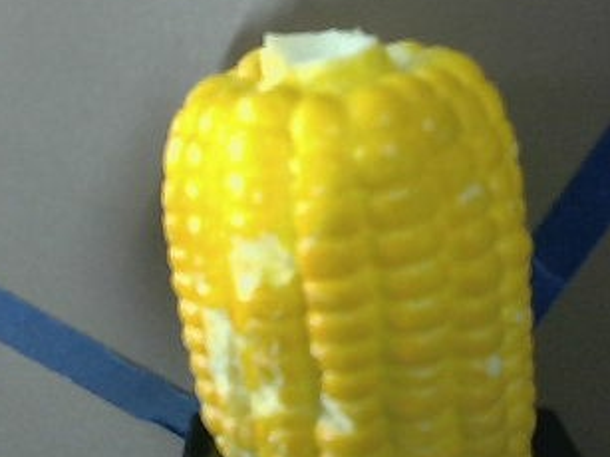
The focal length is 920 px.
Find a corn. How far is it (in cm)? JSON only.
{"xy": [348, 243], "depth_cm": 11.1}
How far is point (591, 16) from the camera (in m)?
0.146
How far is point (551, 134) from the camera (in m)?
0.152
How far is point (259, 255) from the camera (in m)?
0.113
